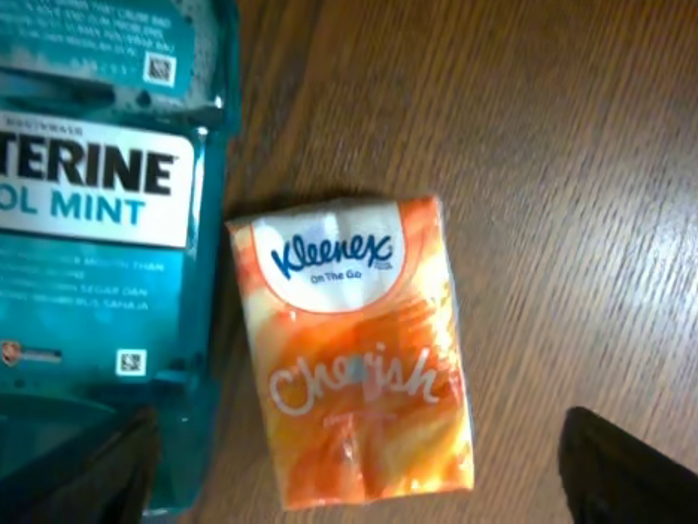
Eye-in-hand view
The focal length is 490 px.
Operator: If the Listerine Cool Mint pack located at <73, 81> stays put and the orange Kleenex pack located at <346, 282> is nudged so they touch, which way is the orange Kleenex pack located at <346, 282> nudged, right or left, as the camera sees it?
Robot: left
Operator: After turning this image 90 degrees to the right, is the Listerine Cool Mint pack located at <73, 81> in the bottom or top half?
Robot: top
Operator: Compared with the Listerine Cool Mint pack located at <73, 81>, does the orange Kleenex pack located at <346, 282> have more room between it and the photo's bottom edge?
Robot: no
Operator: If you read the image row by row starting at the top edge, which of the Listerine Cool Mint pack located at <73, 81> or the orange Kleenex pack located at <346, 282> comes up first?
Robot: the Listerine Cool Mint pack
